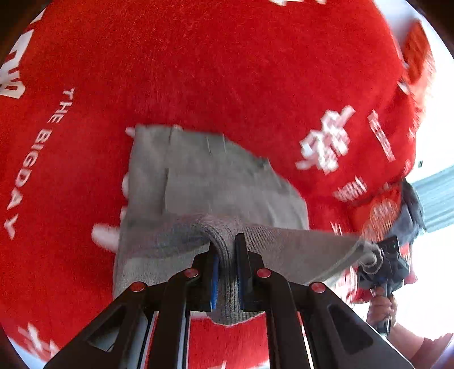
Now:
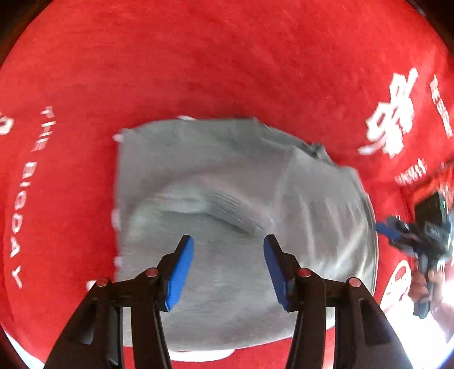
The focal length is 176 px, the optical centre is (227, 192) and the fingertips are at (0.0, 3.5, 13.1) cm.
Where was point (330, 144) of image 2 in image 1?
[273, 158]
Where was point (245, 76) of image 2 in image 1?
[217, 102]
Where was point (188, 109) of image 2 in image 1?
[179, 119]
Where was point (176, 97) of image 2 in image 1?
[173, 108]
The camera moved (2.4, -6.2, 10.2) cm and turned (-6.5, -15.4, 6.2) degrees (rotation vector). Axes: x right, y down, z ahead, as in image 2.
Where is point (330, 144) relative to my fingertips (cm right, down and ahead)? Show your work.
In image 1: (273, 158)
Lens distortion: too large to triangulate
Depth by eye ≈ 27.3 cm
Right of the camera ≈ 18.8 cm
Down from the camera ≈ -8.8 cm
From the fingertips = (right, down, depth) − fingertips = (18.8, -8.8, 27.3) − (0.0, 3.5, 13.1) = (18.8, -12.3, 14.2) cm
Between the fingers? no
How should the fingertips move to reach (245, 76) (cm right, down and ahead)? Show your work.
In image 1: (217, 102)
Lens distortion: too large to triangulate
Depth by eye ≈ 16.4 cm
Right of the camera ≈ 1.9 cm
Down from the camera ≈ -12.9 cm
From the fingertips = (right, down, depth) − fingertips = (1.9, -12.9, 16.4) − (0.0, 3.5, 13.1) = (1.9, -16.4, 3.3) cm
Between the fingers? no
